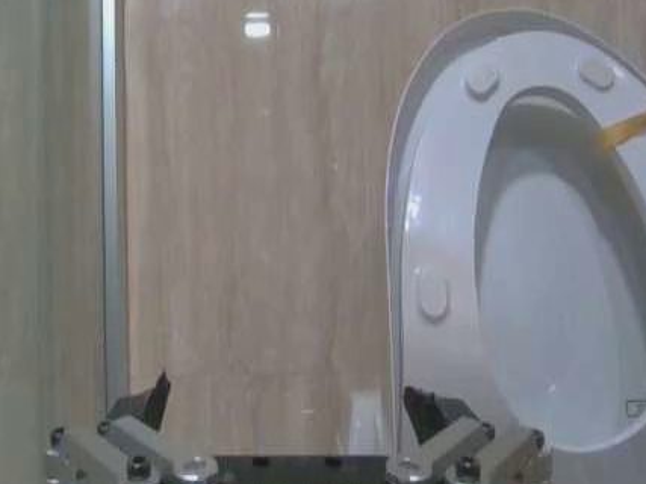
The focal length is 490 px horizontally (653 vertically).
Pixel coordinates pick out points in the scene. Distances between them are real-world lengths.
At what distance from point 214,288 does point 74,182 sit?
0.258 m

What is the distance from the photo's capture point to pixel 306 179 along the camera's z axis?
865 mm

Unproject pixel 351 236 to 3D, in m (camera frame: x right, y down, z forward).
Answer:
(0.044, -0.007, 0.865)

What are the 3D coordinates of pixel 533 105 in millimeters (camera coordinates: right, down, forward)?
(243, -121, 611)

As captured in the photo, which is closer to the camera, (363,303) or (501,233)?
(501,233)

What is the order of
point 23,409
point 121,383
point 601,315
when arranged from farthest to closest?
point 121,383 → point 601,315 → point 23,409

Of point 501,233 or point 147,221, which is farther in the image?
point 147,221

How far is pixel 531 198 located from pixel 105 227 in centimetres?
61.2

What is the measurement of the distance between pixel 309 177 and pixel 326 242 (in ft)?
0.296

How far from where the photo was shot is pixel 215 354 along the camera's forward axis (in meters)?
0.815

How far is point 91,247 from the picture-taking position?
0.725m

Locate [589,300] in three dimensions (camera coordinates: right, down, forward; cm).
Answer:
(30.2, 5.0, 60.3)

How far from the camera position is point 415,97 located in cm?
61.0

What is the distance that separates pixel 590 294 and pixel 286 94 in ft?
1.704

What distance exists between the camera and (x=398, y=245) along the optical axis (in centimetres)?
54.5

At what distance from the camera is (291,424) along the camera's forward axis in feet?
2.685

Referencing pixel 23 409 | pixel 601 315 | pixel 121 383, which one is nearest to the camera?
pixel 23 409

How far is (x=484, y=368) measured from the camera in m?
0.506

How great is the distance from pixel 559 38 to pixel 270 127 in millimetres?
449

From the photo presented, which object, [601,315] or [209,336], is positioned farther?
[209,336]

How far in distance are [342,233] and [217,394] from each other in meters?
0.295

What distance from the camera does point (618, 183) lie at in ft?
1.992

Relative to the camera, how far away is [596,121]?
0.589 metres
